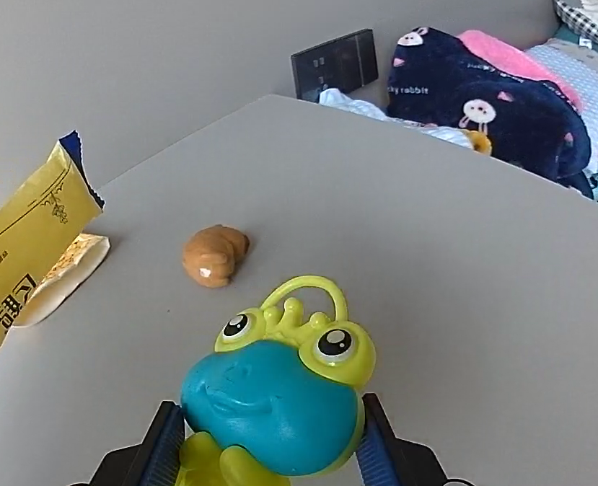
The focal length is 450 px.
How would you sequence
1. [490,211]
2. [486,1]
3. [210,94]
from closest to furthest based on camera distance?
1. [490,211]
2. [210,94]
3. [486,1]

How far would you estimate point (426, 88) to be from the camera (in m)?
0.577

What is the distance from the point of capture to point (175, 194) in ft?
1.256

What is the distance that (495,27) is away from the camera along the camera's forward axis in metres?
0.977

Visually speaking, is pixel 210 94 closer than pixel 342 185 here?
No

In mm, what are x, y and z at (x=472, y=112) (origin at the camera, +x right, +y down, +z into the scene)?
(225, -174, 530)

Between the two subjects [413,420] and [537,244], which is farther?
[537,244]

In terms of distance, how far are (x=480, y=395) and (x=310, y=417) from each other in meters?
0.151

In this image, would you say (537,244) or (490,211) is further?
(490,211)

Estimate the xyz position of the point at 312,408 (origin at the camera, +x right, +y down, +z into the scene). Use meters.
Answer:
(0.003, 0.037, 0.096)

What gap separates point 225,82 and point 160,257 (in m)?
0.258

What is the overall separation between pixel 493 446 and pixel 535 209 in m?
0.201

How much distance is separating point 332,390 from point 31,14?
1.272 feet

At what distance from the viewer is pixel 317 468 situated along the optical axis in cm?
9.4

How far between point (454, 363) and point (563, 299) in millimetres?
94

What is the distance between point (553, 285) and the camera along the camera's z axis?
0.841ft

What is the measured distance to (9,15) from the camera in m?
0.281

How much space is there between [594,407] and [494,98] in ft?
1.443

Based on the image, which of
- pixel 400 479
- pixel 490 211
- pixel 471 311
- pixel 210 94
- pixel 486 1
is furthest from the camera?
pixel 486 1

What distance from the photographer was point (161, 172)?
41.8 cm

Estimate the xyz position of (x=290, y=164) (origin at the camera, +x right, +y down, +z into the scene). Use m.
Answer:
(-0.007, -0.071, 0.397)

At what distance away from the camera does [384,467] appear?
0.283 ft

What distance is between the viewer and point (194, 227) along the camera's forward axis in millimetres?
341
